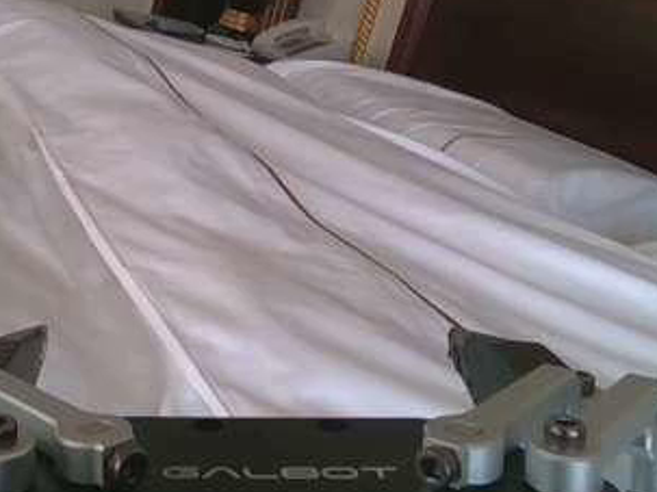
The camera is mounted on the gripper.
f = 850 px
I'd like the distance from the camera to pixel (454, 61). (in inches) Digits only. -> 75.8
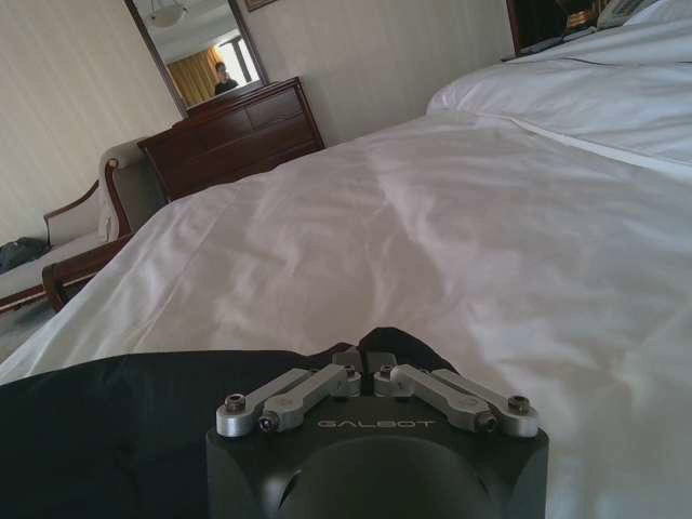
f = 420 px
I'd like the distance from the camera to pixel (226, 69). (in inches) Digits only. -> 121.3
